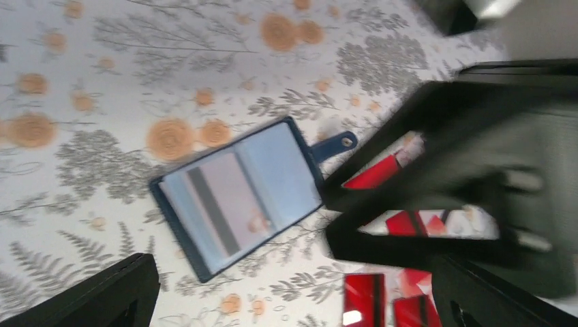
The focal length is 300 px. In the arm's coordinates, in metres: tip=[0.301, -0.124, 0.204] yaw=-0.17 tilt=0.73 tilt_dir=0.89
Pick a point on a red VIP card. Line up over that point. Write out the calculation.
Red VIP card: pixel (364, 285)
Going straight down, the gripper lands at: (214, 237)
Gap right in the image ≈ 0.167 m
Gap up in the image ≈ -0.060 m
Image right, in the arm's axes = (cos(yaw), sin(yaw)) = (cos(-0.17), sin(-0.17)) = (0.986, -0.169)
Image up, in the arm's axes = (-sin(yaw), cos(yaw)) = (0.169, 0.986)
Move = gap right × image right + gap up × image up = 0.167 × (0.986, -0.169) + (-0.060) × (0.169, 0.986) = (0.155, -0.087) m
New position = tip + move = (0.301, -0.124) + (0.155, -0.087) = (0.456, -0.211) m
Distance to move = √(0.155² + (-0.087)²) = 0.178 m
Lined up already (within 0.02 m)? 0.178 ≥ 0.02, so no
